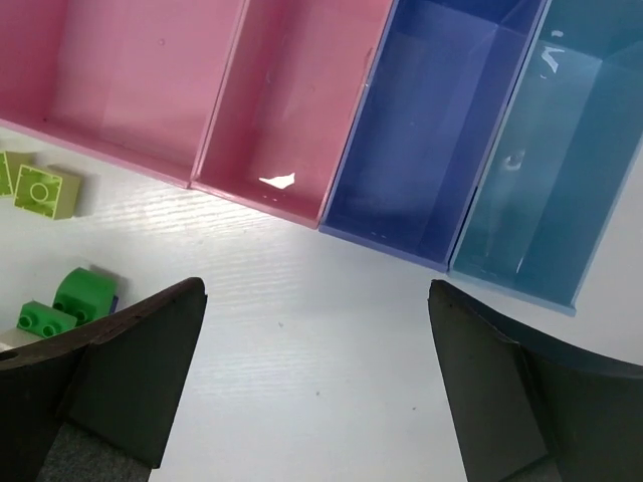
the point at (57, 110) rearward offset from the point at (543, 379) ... 8.5 inches
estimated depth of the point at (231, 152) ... 10.1 inches
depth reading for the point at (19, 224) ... 11.8 inches
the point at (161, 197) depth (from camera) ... 11.5 inches
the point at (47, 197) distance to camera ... 10.9 inches
